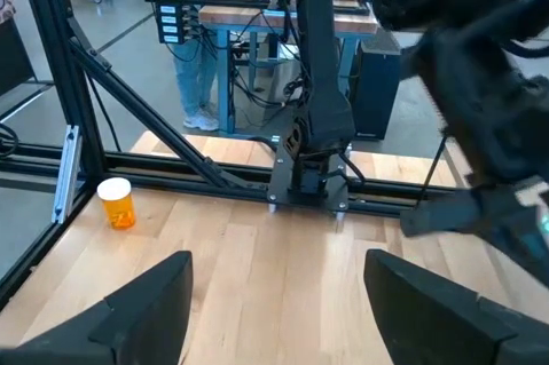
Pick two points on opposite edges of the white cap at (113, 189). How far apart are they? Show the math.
Real span ≈ 4.6 cm
Edge pixels: (98, 193), (130, 185)
Span in the image = sqrt((130 - 98)^2 + (193 - 185)^2) = 33 px
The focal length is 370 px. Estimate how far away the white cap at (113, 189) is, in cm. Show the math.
Depth = focal length * real span / span in the image = 370 * 4.6 / 33 = 51.6 cm
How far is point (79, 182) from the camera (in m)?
0.613
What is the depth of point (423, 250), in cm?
52.7
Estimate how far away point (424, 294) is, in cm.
7.9
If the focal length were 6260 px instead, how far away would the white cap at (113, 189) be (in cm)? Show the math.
Depth = focal length * real span / span in the image = 6260 * 4.6 / 33 = 872.6 cm
